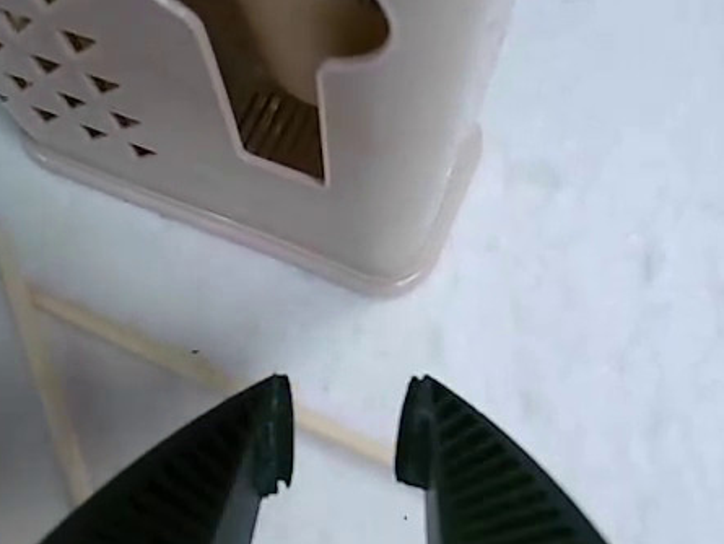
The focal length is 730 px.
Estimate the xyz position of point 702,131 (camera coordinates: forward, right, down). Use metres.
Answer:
(0.238, 0.107, -0.044)

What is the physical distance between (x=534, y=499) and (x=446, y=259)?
0.128m

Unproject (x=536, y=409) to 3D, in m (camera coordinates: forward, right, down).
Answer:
(0.208, 0.049, 0.039)

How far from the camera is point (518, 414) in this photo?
20.8 cm

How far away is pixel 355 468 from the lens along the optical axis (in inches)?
8.01

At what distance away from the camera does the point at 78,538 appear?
9.1cm

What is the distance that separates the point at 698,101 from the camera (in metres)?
0.242

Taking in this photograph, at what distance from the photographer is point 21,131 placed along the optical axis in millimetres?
247

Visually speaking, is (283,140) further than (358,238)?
No

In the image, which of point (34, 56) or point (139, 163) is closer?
point (34, 56)

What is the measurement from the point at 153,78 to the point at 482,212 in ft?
0.364

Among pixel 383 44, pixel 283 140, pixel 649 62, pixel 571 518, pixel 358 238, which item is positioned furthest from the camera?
pixel 649 62

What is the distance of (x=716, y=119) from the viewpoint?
23.9cm

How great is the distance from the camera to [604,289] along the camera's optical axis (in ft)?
0.723

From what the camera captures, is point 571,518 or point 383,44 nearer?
point 571,518

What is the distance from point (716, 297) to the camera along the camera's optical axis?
0.717ft

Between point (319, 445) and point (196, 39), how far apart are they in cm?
11.6

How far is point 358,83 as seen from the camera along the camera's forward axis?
13.0 centimetres

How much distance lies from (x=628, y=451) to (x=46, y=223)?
7.43 inches

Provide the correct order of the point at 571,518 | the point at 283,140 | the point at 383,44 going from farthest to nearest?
the point at 283,140 > the point at 383,44 > the point at 571,518

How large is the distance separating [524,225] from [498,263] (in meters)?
0.015

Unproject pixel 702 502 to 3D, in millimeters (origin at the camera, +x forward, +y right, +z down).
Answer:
(198, 92, 62)

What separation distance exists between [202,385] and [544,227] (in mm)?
114
